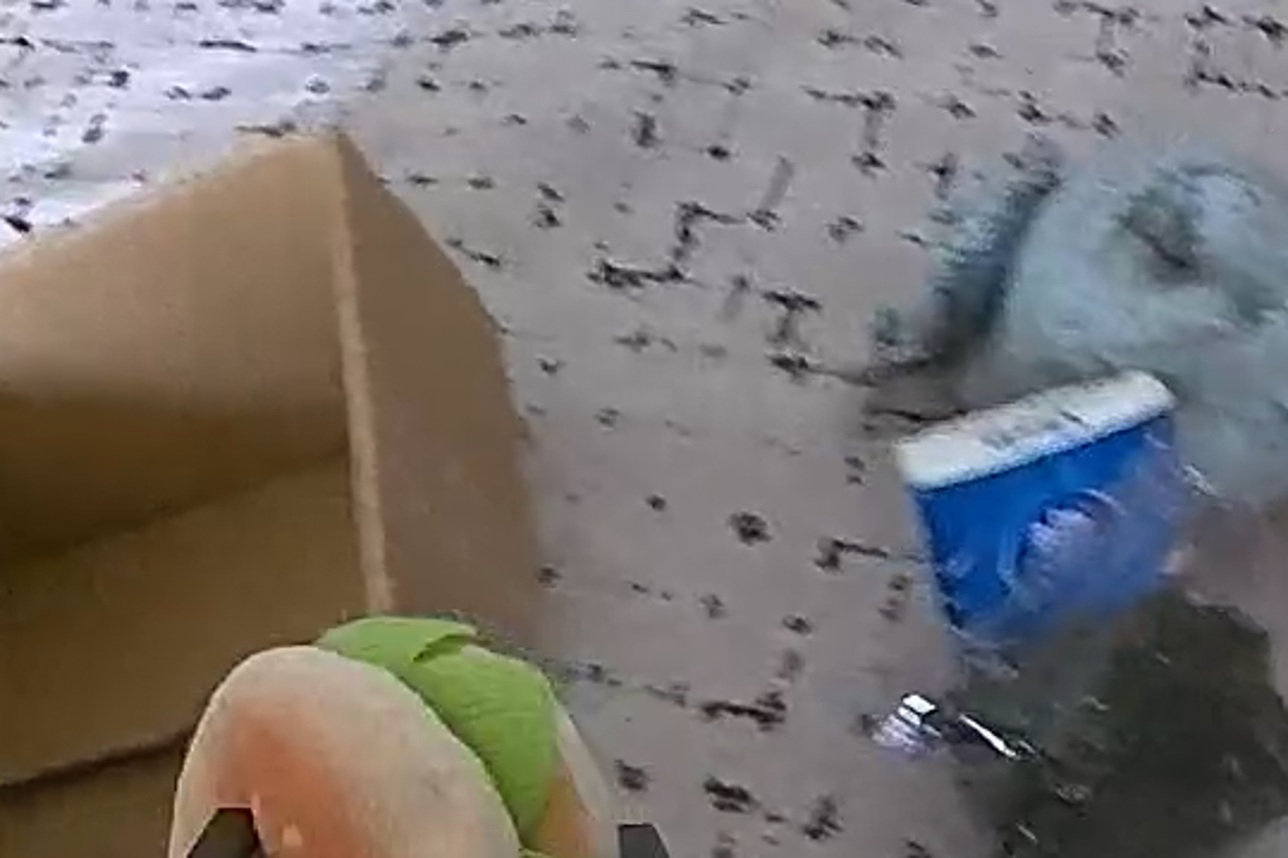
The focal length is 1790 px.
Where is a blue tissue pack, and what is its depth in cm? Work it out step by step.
Position in the image: (1055, 505)
Edge pixels: (1024, 398), (1094, 616)
Size in the image = sqrt((1094 - 1024)^2 + (616 - 398)^2) = 229 px
Real size: about 4.3 cm
Depth = focal length * real size / size in the image = 1790 * 4.3 / 229 = 33.6 cm
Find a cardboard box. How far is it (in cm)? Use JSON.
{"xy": [218, 419], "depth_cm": 42.2}
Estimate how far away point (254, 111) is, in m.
0.550
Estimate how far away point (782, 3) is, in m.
0.484
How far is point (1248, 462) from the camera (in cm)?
31.8
